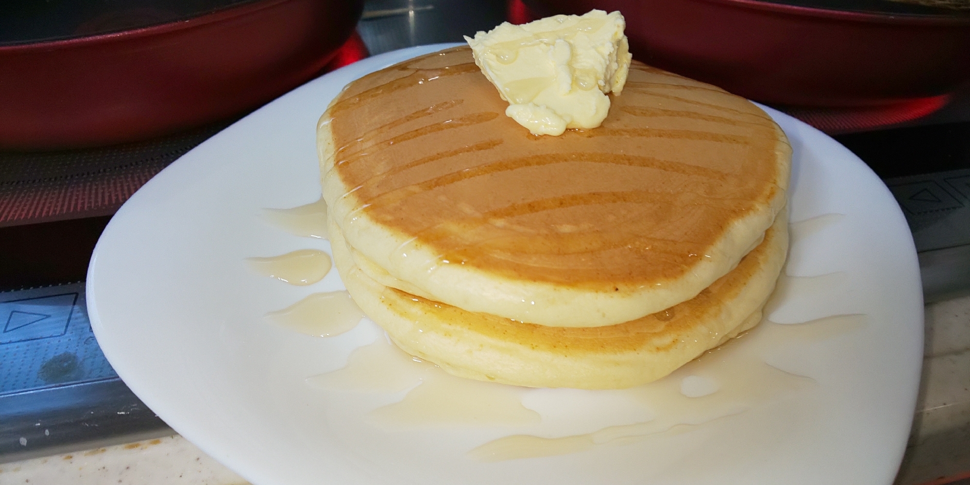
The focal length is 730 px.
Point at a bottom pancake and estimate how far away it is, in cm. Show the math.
Location: (570, 345)
Opposite edges: (388, 334), (760, 318)
Apparent size = sqrt((760 - 388)^2 + (334 - 318)^2) = 372 px
Real size: about 10.3 cm
Depth = focal length * real size / apparent size = 730 * 10.3 / 372 = 20.2 cm
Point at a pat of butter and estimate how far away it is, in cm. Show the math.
Location: (556, 68)
Opposite edges: (482, 72), (628, 64)
Apparent size = sqrt((628 - 482)^2 + (72 - 64)^2) = 146 px
Real size: about 4.7 cm
Depth = focal length * real size / apparent size = 730 * 4.7 / 146 = 23.5 cm
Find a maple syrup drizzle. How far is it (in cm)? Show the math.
Location: (294, 267)
Opposite edges: (249, 267), (331, 265)
Apparent size = sqrt((331 - 249)^2 + (267 - 265)^2) = 82 px
Real size: about 2.6 cm
Depth = focal length * real size / apparent size = 730 * 2.6 / 82 = 23.1 cm
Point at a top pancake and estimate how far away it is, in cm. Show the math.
Location: (547, 190)
Opposite edges: (326, 179), (780, 206)
Apparent size = sqrt((780 - 326)^2 + (206 - 179)^2) = 455 px
Real size: about 13.1 cm
Depth = focal length * real size / apparent size = 730 * 13.1 / 455 = 21.0 cm
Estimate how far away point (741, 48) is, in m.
0.287
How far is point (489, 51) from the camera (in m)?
0.242
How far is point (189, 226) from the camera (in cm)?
23.1
